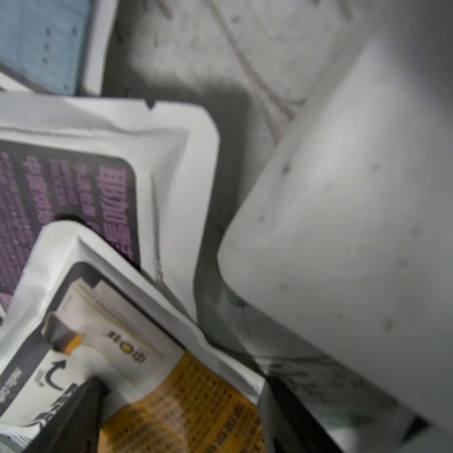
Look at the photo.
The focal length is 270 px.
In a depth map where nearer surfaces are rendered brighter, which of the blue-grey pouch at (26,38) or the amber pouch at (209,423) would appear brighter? The blue-grey pouch
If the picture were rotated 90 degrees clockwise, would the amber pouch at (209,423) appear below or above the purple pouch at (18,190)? Below
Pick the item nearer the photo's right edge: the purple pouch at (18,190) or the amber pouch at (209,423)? The amber pouch
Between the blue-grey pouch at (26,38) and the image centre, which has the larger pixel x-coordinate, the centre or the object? The centre
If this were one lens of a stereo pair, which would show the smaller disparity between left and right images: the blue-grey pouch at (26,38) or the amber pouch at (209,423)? The amber pouch
